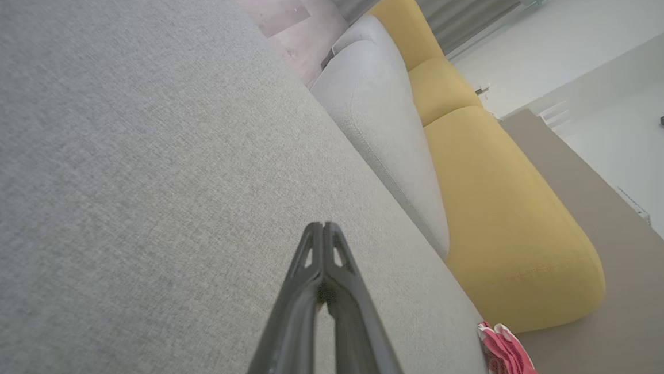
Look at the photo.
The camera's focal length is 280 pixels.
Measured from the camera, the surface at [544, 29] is 238cm away.
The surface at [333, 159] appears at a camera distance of 33cm.
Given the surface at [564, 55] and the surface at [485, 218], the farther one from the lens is the surface at [564, 55].
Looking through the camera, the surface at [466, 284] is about 82cm away.
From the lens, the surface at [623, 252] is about 89cm away.
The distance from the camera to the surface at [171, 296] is 13cm.
